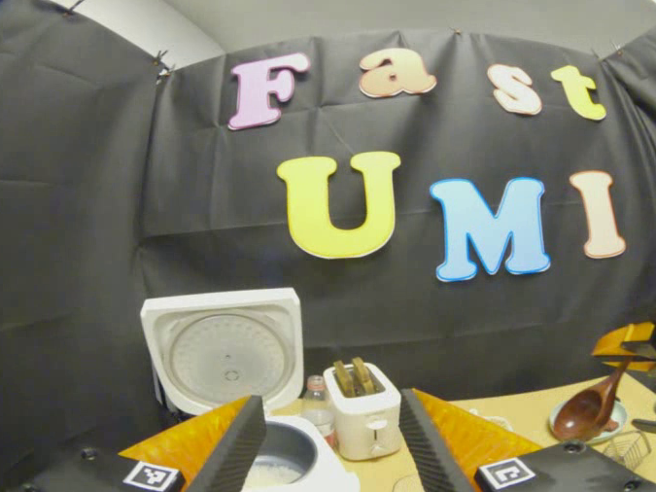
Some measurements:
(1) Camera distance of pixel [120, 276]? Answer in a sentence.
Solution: It's roughly 85.3 centimeters from the lens.
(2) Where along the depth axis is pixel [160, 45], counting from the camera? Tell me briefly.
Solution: About 149.7 centimeters.
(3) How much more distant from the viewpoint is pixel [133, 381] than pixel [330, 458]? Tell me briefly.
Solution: Around 44.0 centimeters, I think.
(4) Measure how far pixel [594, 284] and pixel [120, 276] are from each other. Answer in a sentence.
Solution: They're about 156.5 centimeters apart.
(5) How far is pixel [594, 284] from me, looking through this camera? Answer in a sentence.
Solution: The depth is 73.4 centimeters.
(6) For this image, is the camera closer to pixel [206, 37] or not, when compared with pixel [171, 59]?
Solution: No
